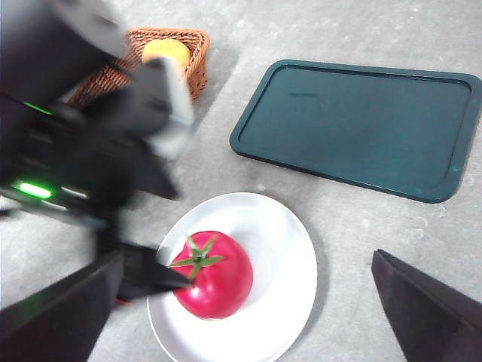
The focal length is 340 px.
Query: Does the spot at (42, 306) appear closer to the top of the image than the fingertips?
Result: no
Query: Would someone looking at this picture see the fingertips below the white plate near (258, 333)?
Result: no
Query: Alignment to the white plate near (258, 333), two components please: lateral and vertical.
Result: 10mm right, then 179mm down
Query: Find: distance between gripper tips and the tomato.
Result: 183mm
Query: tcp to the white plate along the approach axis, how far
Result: 143mm
